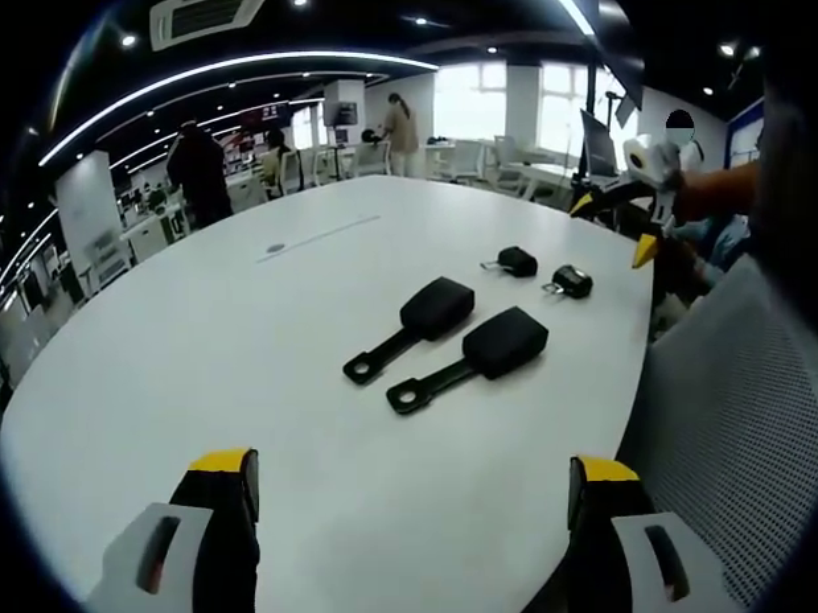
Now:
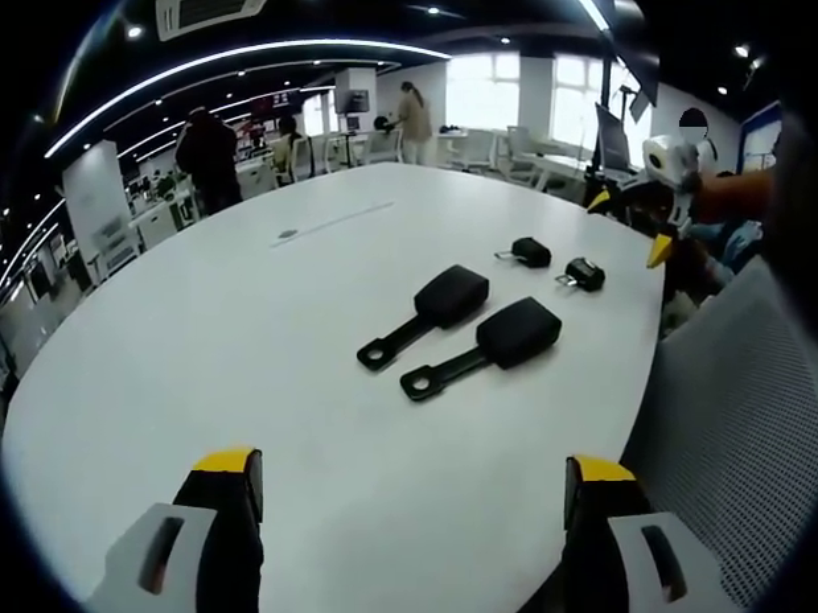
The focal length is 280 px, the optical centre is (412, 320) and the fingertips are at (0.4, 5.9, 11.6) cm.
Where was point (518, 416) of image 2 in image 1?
[507, 426]
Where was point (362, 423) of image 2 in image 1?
[350, 435]
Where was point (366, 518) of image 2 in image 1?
[357, 527]
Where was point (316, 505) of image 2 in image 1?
[309, 513]
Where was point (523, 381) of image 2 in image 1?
[512, 390]
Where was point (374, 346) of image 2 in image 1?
[360, 360]
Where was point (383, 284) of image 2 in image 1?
[369, 297]
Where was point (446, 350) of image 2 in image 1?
[432, 362]
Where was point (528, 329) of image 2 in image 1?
[514, 339]
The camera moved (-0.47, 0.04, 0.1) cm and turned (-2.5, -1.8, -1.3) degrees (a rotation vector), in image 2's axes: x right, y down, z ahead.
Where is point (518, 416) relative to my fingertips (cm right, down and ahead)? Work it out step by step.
In image 1: (507, 426)
Lens distortion: small
Without the rotation = (507, 426) rotated by (2.5, 1.8, 1.3) degrees = (513, 416)
Disparity in x = 513 - 518 = -5 px, too small to triangulate
Depth ≈ 20.1 cm
Right of the camera ≈ 8.4 cm
Down from the camera ≈ 7.6 cm
Offset = (right, down, depth) - fingertips = (8.4, 7.6, 20.1) - (0.4, 5.9, 11.6) = (8.0, 1.7, 8.5) cm
Between the fingers? no
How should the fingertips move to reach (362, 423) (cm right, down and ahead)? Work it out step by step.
In image 1: (350, 435)
Lens distortion: small
Without the rotation = (350, 435) rotated by (2.5, 1.8, 1.3) degrees = (358, 419)
Disparity in x = 358 - 362 = -4 px, too small to triangulate
Depth ≈ 20.1 cm
Right of the camera ≈ -3.8 cm
Down from the camera ≈ 7.8 cm
Offset = (right, down, depth) - fingertips = (-3.8, 7.8, 20.1) - (0.4, 5.9, 11.6) = (-4.2, 1.9, 8.5) cm
Between the fingers? no
